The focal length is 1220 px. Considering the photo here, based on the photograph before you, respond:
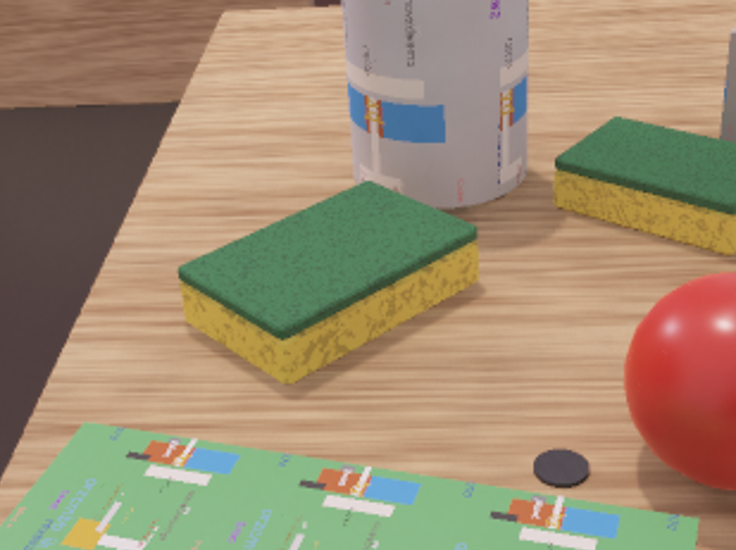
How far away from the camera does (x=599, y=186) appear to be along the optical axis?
0.58 meters

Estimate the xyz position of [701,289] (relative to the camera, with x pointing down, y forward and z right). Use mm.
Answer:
(5, 405, 109)

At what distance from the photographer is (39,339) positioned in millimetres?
1816

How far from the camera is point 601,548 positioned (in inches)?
14.21

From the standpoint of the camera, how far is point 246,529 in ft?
1.24

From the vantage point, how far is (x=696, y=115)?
2.261ft

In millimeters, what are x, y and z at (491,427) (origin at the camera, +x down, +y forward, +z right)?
(57, 456, 46)

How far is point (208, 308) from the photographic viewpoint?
0.51m

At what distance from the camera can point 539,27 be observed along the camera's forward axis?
2.719ft

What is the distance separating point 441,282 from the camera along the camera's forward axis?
0.53 m
